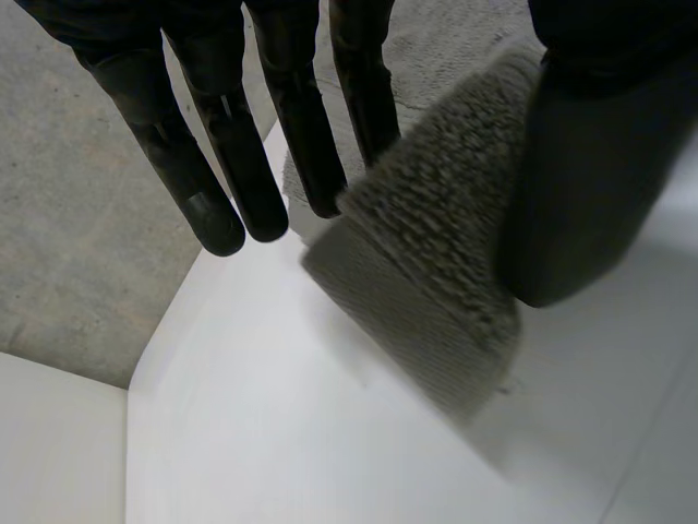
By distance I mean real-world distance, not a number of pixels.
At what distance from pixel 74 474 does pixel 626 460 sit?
0.435m

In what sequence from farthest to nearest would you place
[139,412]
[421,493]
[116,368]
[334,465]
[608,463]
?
[116,368] > [139,412] > [334,465] > [421,493] > [608,463]

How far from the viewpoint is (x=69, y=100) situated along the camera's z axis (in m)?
0.477

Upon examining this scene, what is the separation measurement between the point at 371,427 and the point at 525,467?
64mm

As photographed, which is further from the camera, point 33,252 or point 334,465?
point 33,252

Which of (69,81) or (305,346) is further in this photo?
(69,81)

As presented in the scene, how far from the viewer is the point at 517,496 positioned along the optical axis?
10.9 cm

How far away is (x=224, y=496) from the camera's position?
0.742ft

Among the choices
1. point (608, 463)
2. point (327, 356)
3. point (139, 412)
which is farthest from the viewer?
point (139, 412)

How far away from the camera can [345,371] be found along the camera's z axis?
0.622 feet

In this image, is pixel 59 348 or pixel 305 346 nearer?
pixel 305 346

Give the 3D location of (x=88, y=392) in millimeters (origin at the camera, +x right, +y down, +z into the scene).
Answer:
(-309, 150, 502)

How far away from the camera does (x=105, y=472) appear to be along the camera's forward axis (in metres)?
0.392

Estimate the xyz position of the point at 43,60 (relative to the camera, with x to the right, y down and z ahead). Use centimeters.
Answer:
(-33.3, -22.2, 46.0)

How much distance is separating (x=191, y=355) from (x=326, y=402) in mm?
236

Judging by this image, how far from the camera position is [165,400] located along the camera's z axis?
39.0cm

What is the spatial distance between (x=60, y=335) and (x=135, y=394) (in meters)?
0.126

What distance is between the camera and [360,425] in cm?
16.7

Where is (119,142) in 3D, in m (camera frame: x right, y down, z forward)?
(-0.275, -0.147, 0.507)

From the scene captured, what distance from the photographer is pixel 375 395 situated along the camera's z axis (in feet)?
0.549

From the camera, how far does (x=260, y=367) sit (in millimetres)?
260

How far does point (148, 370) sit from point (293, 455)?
37.2cm
